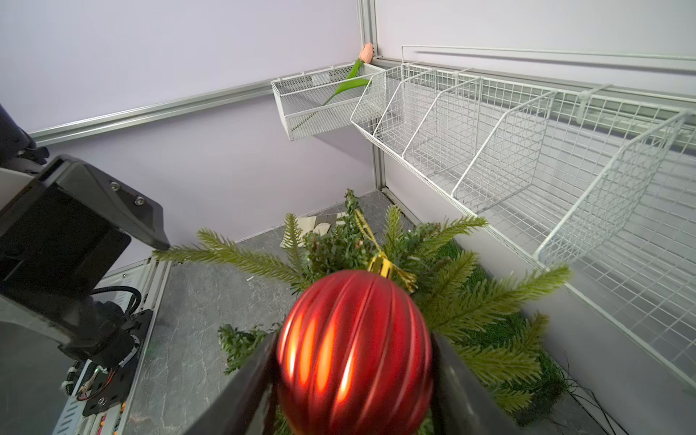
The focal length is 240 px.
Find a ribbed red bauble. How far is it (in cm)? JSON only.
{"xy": [353, 355], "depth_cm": 6.6}
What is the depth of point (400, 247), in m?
0.145
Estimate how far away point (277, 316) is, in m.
0.556
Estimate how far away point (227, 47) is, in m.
0.585
